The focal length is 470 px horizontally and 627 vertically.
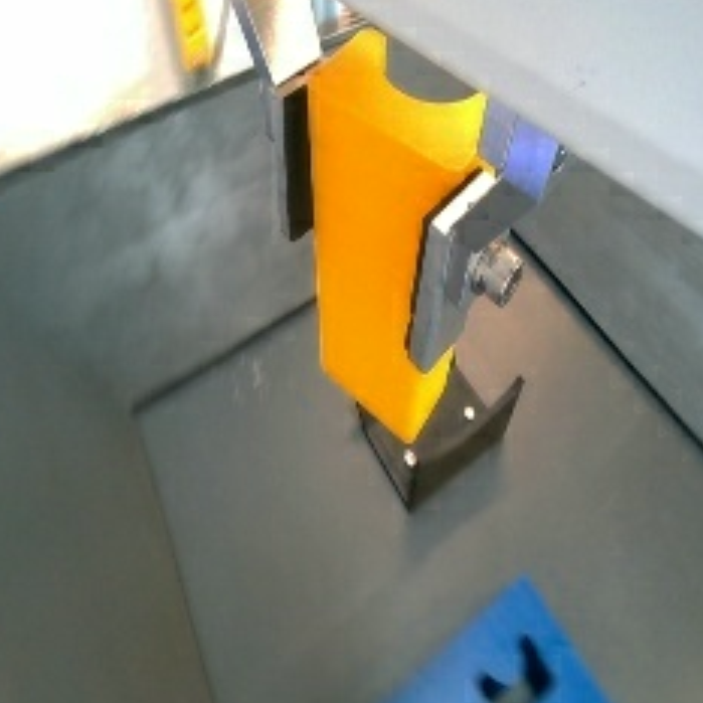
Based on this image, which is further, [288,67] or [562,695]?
[562,695]

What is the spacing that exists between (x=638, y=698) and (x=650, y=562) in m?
0.09

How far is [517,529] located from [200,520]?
11.82 inches

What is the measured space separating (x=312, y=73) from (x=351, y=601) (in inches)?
14.08

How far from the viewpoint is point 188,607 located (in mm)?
406

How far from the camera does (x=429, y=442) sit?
18.87 inches

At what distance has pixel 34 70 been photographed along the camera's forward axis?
1.641 feet

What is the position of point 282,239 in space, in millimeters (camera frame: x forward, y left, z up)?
(550, 81, 97)

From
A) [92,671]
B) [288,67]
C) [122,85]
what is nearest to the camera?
[288,67]

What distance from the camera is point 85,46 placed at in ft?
1.69

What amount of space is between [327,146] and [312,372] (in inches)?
15.64

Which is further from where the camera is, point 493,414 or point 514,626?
point 493,414

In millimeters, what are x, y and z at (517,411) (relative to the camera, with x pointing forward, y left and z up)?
(506, -176, -48)

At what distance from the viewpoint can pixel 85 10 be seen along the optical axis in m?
0.50

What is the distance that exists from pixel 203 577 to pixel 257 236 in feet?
0.92

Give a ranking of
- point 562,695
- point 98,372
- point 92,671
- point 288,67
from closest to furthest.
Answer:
point 288,67
point 92,671
point 562,695
point 98,372

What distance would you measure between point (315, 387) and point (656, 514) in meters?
0.35

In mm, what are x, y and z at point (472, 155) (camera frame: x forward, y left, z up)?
(118, -30, 36)

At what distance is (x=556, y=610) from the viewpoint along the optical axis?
1.342 ft

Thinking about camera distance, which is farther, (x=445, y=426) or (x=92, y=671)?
(x=445, y=426)

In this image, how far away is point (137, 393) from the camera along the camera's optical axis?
496 millimetres

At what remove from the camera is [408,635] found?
0.40 meters

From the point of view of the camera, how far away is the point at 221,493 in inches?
18.01
